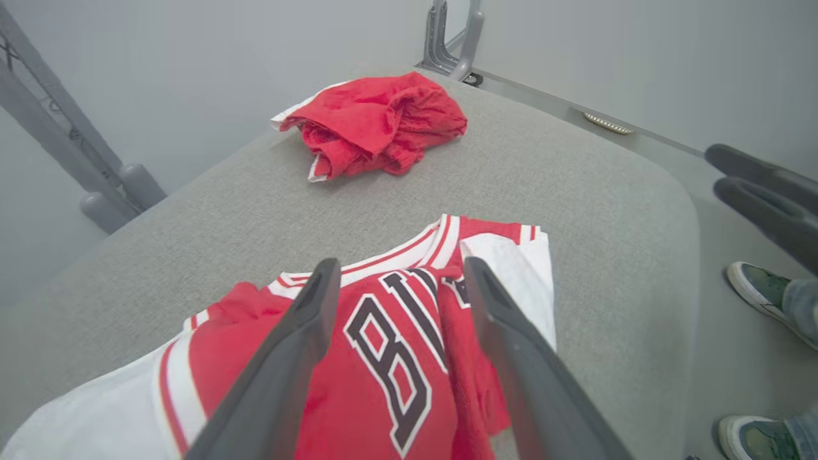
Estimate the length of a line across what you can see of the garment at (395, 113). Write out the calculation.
True size ≈ 14.4 cm
Edges: (315, 158), (442, 88)
Apparent size = √((442 - 315)² + (158 - 88)²) = 145 px
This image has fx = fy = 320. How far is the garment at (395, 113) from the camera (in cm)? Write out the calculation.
Depth = focal length × true size / apparent size = 320 × 14.4 / 145 = 31.8 cm
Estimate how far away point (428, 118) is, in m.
0.312
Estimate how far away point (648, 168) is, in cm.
37.1
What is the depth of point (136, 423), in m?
0.135
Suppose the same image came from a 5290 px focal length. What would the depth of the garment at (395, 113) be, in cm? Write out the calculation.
Depth = focal length × true size / apparent size = 5290 × 14.4 / 145 = 525.4 cm
